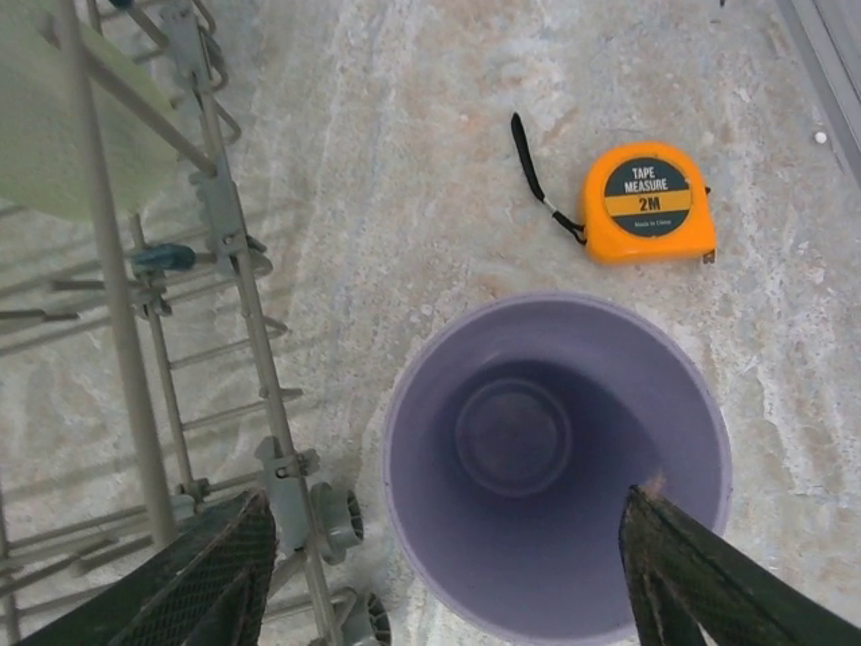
depth reading for the rack seen at column 180, row 261	7 inches
depth reading for the opaque lavender tumbler seen at column 548, row 403	10 inches
the rack seen at column 180, row 261 side relative to gripper (left/right)	left
left or right the opaque lavender tumbler seen at column 548, row 403	right
